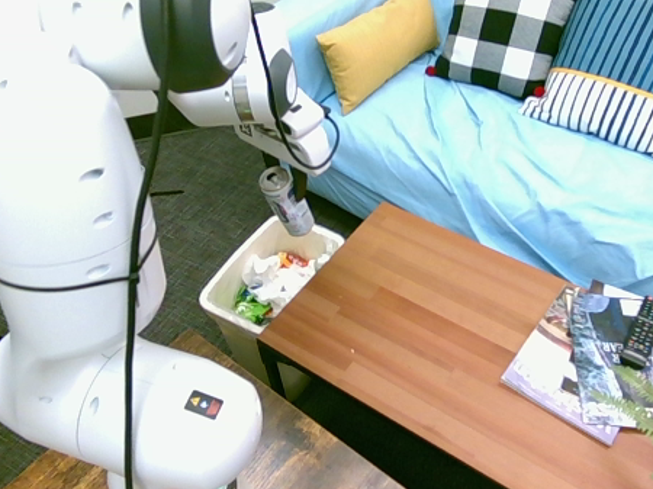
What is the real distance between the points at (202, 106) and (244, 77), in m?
0.07
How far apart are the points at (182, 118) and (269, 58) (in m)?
0.14
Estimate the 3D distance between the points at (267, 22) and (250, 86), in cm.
10.1
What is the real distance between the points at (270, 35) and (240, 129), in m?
0.25
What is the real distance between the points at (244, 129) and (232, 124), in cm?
20.6
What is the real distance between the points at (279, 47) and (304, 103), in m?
0.11
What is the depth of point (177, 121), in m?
0.77
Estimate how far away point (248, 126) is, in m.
0.97
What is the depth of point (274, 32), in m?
0.78
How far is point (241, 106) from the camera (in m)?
0.75
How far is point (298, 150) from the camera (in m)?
0.90
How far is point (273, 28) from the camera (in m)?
0.78
